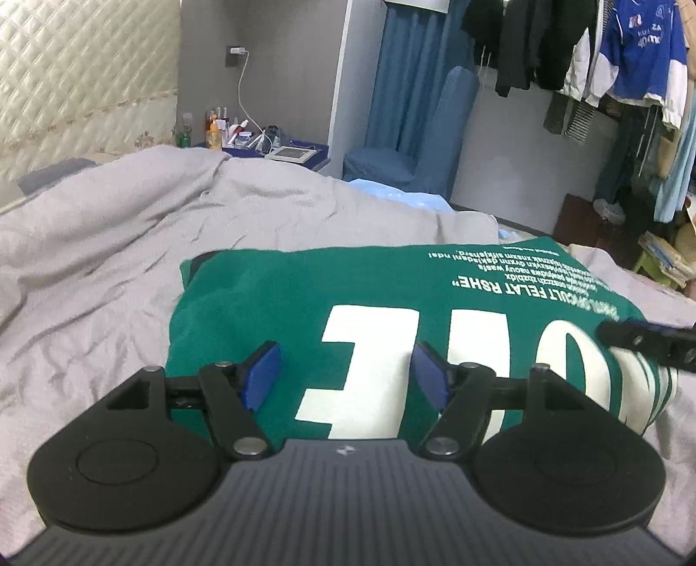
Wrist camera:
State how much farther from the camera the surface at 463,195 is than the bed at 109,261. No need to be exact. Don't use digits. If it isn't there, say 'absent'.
One thousand seven hundred three millimetres
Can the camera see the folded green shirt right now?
Yes
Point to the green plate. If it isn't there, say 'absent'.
absent
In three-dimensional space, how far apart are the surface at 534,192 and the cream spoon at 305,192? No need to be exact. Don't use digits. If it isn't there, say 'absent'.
absent
